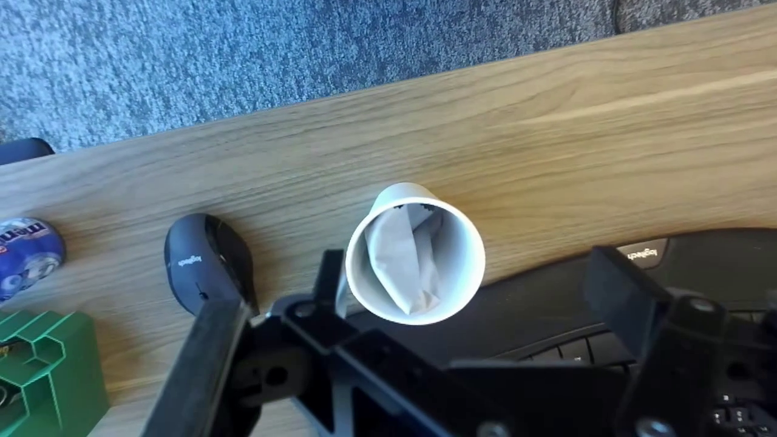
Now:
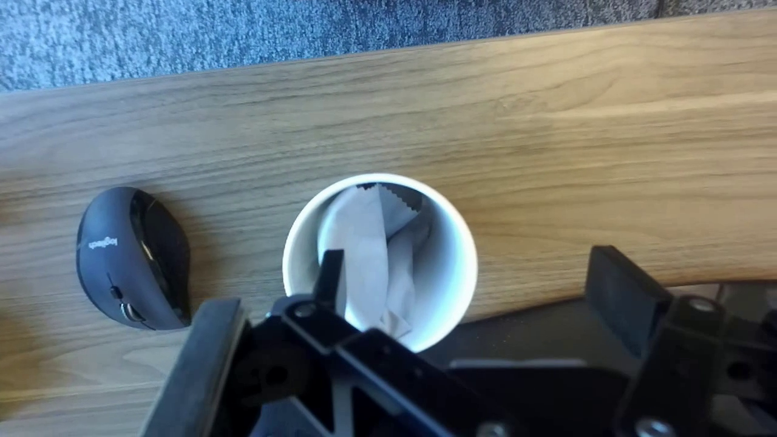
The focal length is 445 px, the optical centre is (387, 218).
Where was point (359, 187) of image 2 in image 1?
[395, 208]
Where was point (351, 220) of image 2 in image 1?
[390, 230]
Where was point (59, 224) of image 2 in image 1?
[143, 247]
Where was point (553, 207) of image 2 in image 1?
[535, 192]
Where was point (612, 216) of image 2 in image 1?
[582, 194]
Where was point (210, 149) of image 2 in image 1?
[260, 175]
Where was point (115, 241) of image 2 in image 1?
[199, 258]
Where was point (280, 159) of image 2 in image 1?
[317, 178]
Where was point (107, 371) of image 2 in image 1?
hidden
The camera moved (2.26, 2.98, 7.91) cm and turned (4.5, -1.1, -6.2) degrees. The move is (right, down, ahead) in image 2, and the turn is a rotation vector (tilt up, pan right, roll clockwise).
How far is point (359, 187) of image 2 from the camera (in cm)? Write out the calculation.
Match in image 1: (395, 208)
Lens distortion: small
Corrected for the turn = (395, 208) rotated by (-4.5, 1.1, 6.2) degrees = (403, 244)
Parallax in y = 244 - 187 = 57 px
Pixels from centre = 244 - 218 = 26 px
Depth = (focal length × move down - pixels from centre × move ahead) / parallax = (445 × 2.98 - 26 × 7.91) / 57 = (1326.1 - 205.66) / 57 = 1120.44 / 57 = 19.7 cm
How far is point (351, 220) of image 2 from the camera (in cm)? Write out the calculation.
Match in image 1: (390, 230)
Lens distortion: small
Corrected for the turn = (390, 230) rotated by (-4.5, 1.1, 6.2) degrees = (395, 266)
Parallax in y = 266 - 220 = 46 px
Pixels from centre = 266 - 218 = 48 px
Depth = (focal length × move down - pixels from centre × move ahead) / parallax = (445 × 2.98 - 48 × 7.91) / 46 = (1326.1 - 379.68) / 46 = 946.42 / 46 = 20.6 cm
